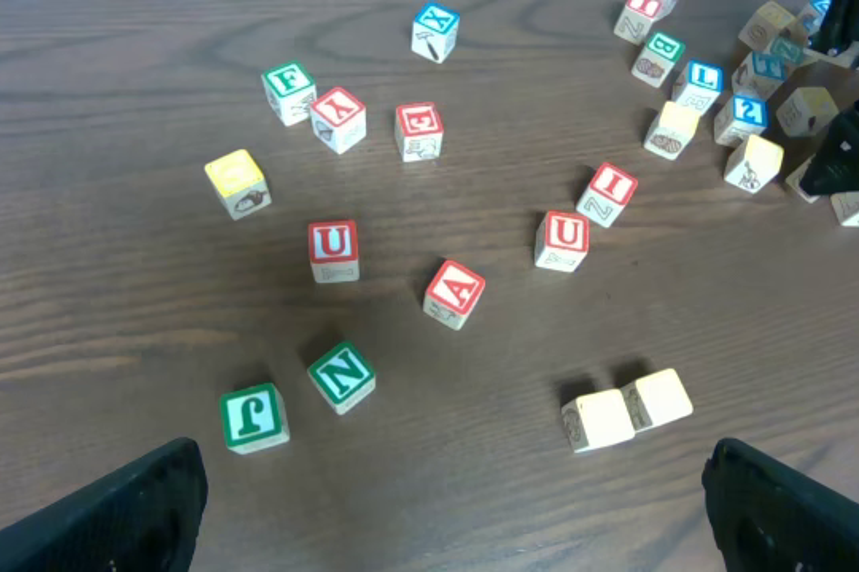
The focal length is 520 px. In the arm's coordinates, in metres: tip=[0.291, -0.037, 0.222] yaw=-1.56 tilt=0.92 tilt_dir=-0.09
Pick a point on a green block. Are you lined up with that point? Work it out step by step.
Green block: at (342, 374)
Where the gripper would land if lowered straight down: (396, 516)
Offset right in the picture ≈ -0.036 m
Offset up in the picture ≈ 0.074 m
Picture right, in the arm's axes = (cos(yaw), sin(yaw)) = (cos(-1.56), sin(-1.56)) = (0.011, -1.000)
Picture up, in the arm's axes = (-sin(yaw), cos(yaw)) = (1.000, 0.011)
Move = offset right × picture right + offset up × picture up = -0.036 × (0.011, -1.000) + 0.074 × (1.000, 0.011) = (0.074, 0.037) m
Goal = tip + move = (0.291, -0.037) + (0.074, 0.037) = (0.365, 0.000) m
Distance to move = √(0.074² + 0.037²) = 0.083 m
Lined up (within 0.02 m)? 0.083 ≥ 0.02, so no
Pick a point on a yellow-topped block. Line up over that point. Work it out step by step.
Yellow-topped block: at (233, 172)
Where the gripper would land if lowered straight down: (396, 516)
Offset right in the picture ≈ -0.121 m
Offset up in the picture ≈ 0.208 m
Picture right, in the arm's axes = (cos(yaw), sin(yaw)) = (cos(-1.56), sin(-1.56)) = (0.011, -1.000)
Picture up, in the arm's axes = (-sin(yaw), cos(yaw)) = (1.000, 0.011)
Move = offset right × picture right + offset up × picture up = -0.121 × (0.011, -1.000) + 0.208 × (1.000, 0.011) = (0.207, 0.123) m
Goal = tip + move = (0.291, -0.037) + (0.207, 0.123) = (0.498, 0.086) m
Distance to move = √(0.207² + 0.123²) = 0.241 m
Lined up before the move (within 0.02 m)? 0.241 ≥ 0.02, so no
